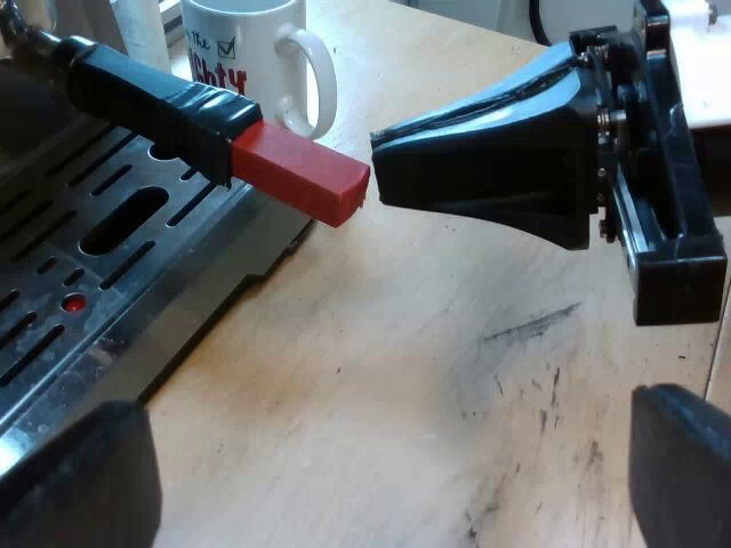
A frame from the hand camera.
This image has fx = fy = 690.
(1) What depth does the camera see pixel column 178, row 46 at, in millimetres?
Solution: 576 mm
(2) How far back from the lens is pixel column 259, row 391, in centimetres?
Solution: 35.5 cm
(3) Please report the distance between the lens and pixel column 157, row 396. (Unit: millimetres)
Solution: 349 mm
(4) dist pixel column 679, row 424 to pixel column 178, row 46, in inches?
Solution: 22.2 in
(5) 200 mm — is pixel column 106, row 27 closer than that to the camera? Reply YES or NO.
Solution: NO
